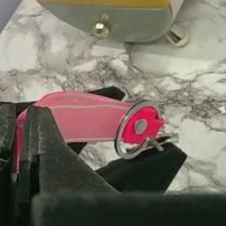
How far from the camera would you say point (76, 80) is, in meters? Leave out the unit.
0.623
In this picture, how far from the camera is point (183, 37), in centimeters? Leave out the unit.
54.5
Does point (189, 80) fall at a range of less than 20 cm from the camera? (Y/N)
N
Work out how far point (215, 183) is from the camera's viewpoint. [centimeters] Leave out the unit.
45.4
